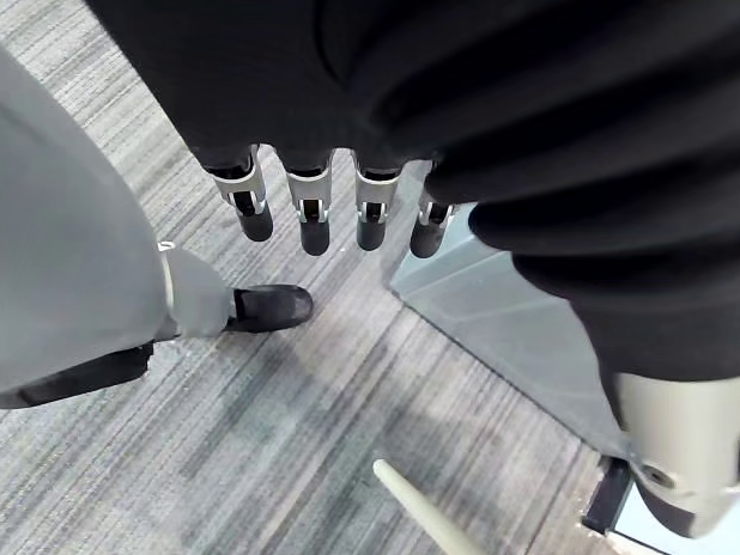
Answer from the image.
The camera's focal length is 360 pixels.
In camera coordinates, point (396, 280) has a depth of 0.59 metres.
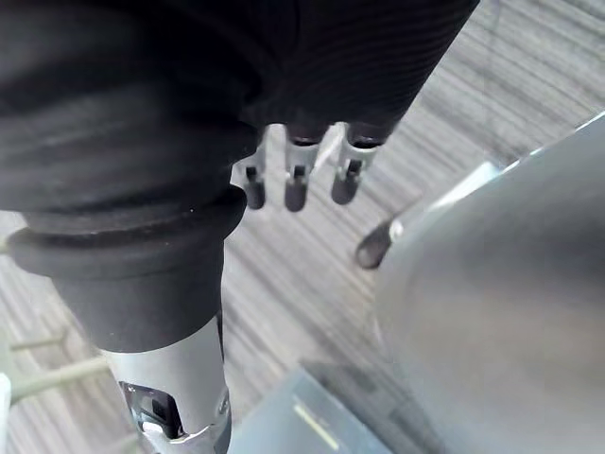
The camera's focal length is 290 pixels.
In camera coordinates, point (343, 192) has a depth of 0.19 metres.
